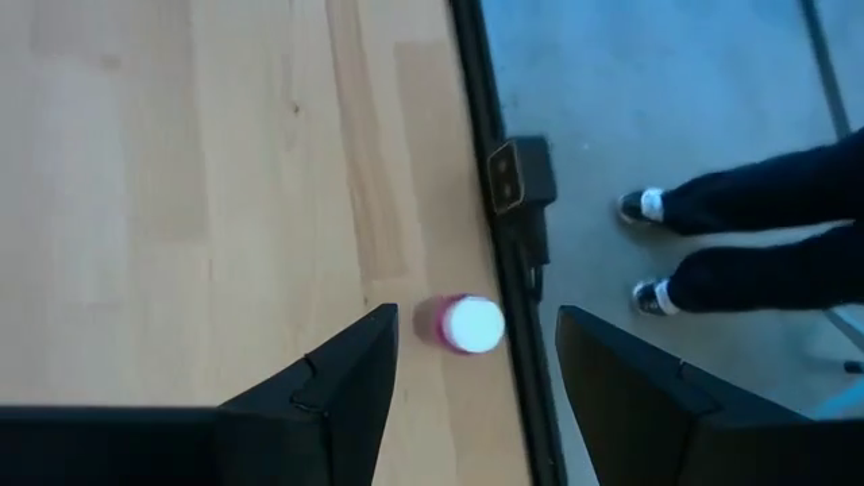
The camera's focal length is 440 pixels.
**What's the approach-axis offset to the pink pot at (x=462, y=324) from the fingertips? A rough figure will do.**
0.09 m

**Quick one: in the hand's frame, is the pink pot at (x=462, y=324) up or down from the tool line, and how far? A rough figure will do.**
down by 0.05 m

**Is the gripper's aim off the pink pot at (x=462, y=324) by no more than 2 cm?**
no

